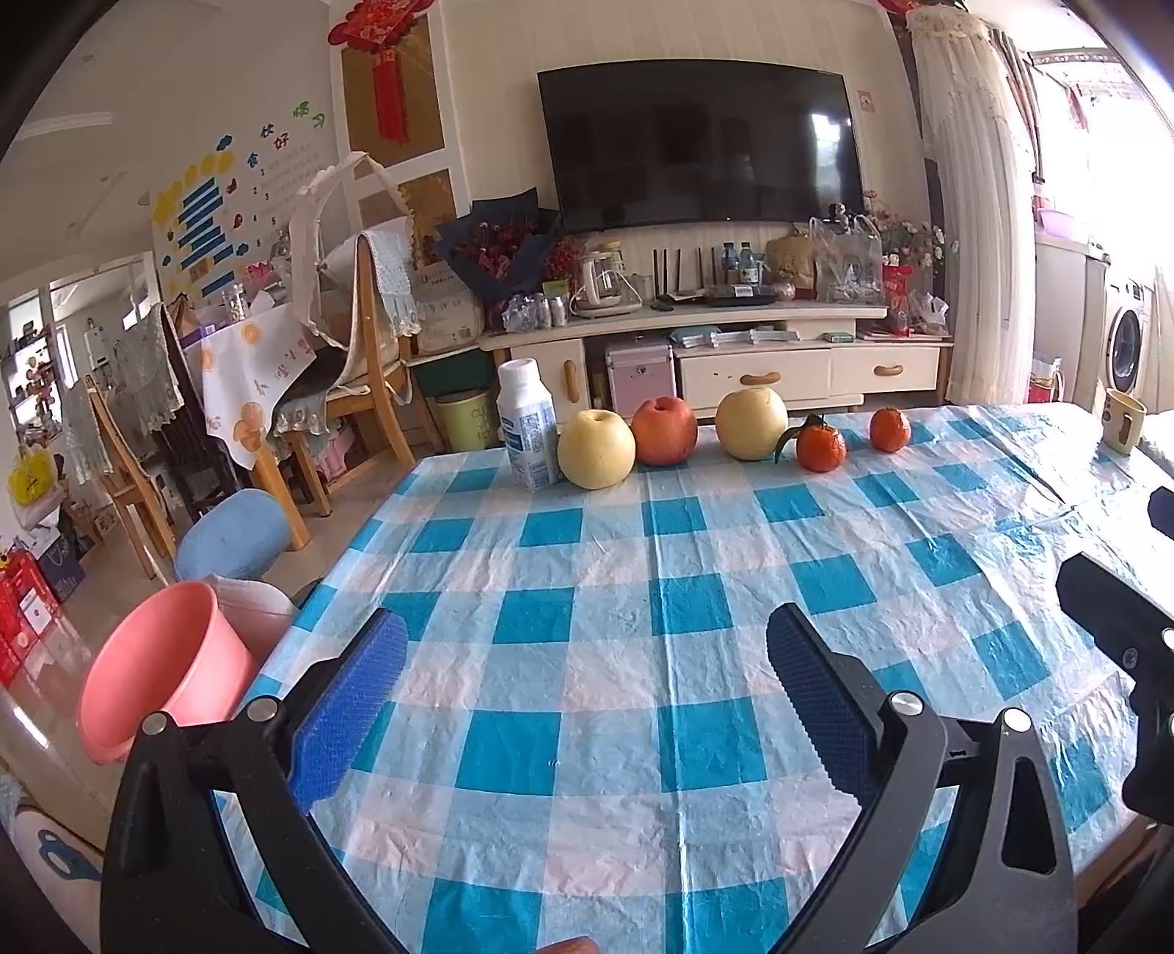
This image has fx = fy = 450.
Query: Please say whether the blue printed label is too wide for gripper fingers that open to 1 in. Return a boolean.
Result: true
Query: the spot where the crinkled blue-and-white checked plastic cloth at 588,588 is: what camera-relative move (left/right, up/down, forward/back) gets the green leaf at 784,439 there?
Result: 8.2 in to the left, 5.0 in down, 4.3 in back
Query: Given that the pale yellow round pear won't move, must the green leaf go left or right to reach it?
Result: left
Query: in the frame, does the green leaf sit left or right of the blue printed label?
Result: right
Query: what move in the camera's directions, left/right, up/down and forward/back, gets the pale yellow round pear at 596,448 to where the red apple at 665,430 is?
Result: 2.8 in to the right, 0.9 in up, 1.1 in forward
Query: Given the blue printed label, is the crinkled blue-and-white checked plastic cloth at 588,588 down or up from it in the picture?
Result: down
